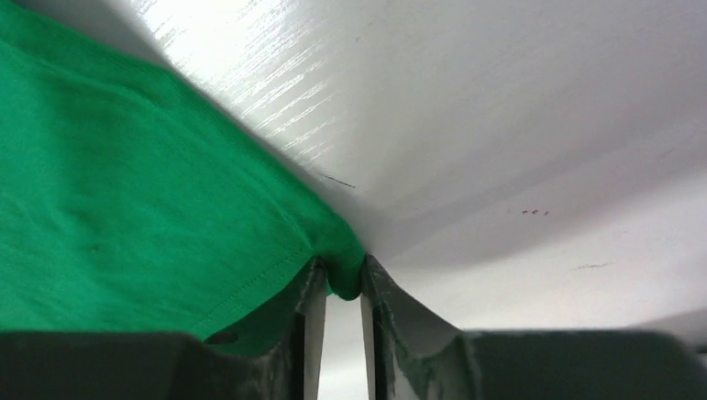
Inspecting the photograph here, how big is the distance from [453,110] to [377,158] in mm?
25

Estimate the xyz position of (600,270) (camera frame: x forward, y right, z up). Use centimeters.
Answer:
(15.2, 9.4, -2.7)

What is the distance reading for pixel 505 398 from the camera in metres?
0.030

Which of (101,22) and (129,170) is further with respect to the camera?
(129,170)

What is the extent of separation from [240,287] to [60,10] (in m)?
0.109

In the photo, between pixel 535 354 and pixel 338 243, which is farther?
pixel 338 243

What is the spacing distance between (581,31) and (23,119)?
0.143 m

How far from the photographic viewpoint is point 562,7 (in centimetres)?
8.6

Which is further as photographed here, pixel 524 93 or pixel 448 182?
pixel 448 182

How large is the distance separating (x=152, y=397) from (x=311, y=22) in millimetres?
82

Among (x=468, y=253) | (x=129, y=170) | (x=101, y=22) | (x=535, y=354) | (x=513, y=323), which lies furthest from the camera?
(x=513, y=323)

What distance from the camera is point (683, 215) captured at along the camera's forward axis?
129mm

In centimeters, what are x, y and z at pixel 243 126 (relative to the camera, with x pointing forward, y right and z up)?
(11.0, -3.1, 2.0)

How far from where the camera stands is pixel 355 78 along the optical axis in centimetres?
9.9

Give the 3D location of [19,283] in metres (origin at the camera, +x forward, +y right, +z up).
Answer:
(0.166, -0.145, -0.036)

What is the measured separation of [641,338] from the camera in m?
0.034

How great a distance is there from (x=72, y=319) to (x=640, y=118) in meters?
0.240

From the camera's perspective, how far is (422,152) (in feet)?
0.377

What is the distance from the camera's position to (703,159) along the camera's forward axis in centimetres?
11.3

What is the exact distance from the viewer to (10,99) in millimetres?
101

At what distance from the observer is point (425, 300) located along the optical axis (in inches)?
6.75

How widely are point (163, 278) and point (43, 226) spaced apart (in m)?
0.046

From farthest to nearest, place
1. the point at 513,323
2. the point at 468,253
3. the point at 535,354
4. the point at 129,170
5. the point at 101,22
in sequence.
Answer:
the point at 513,323, the point at 468,253, the point at 129,170, the point at 101,22, the point at 535,354
